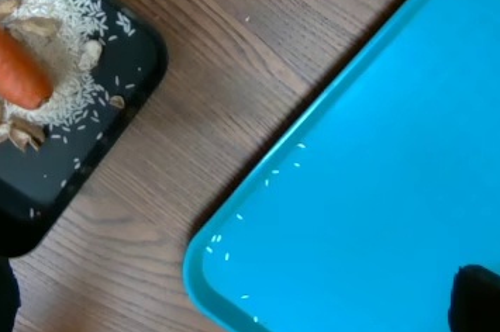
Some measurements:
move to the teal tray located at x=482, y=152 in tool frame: Right by 191 mm, down by 105 mm and forward by 236 mm.
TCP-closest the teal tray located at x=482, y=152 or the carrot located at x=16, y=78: The carrot.
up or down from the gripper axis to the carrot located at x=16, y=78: Down.
